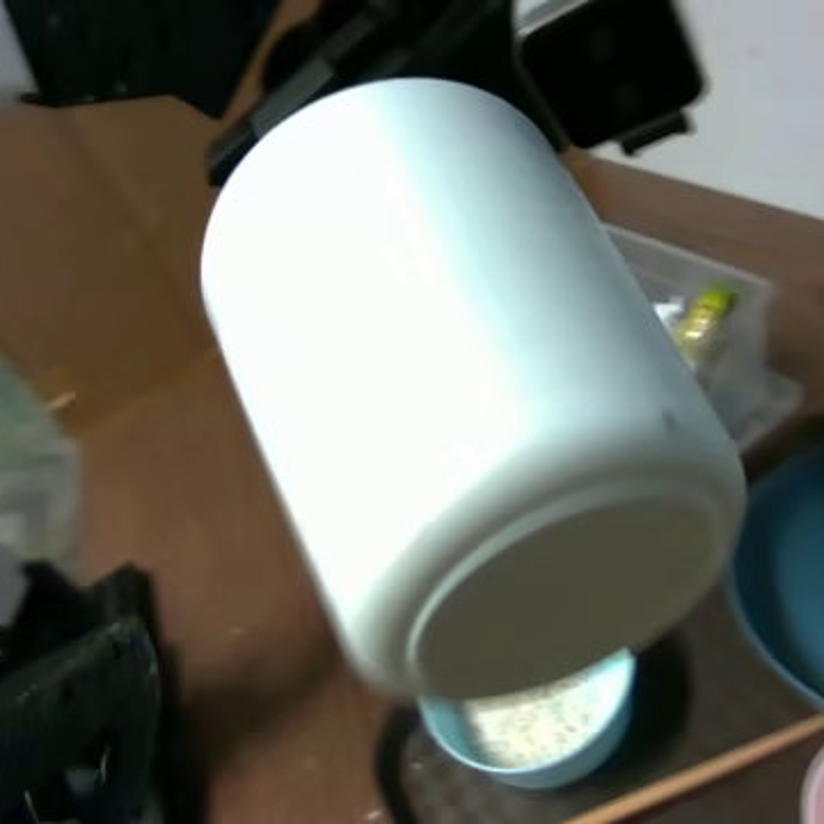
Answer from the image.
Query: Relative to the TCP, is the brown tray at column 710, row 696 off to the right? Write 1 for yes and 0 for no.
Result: 1
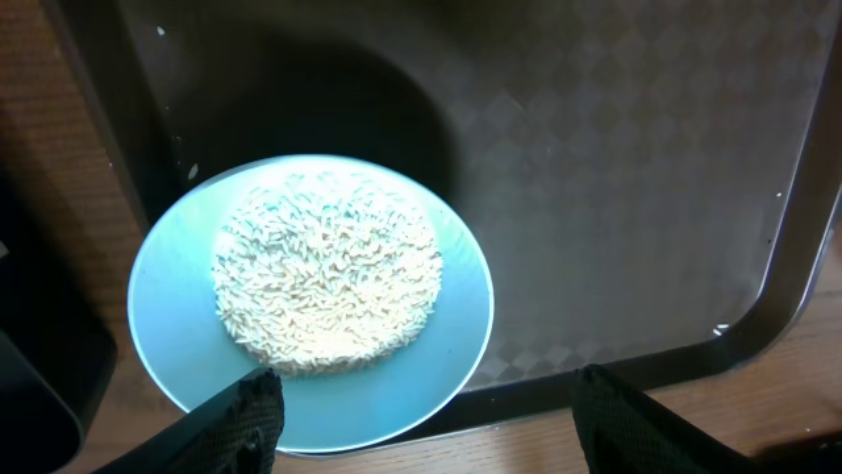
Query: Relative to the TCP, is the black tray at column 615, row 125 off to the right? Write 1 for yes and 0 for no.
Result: 1
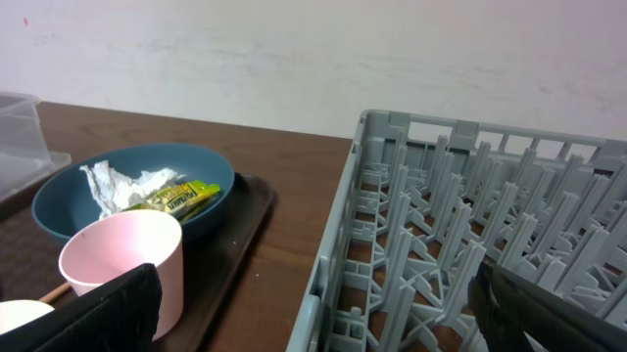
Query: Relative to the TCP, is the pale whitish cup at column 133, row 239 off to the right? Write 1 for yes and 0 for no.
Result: 0
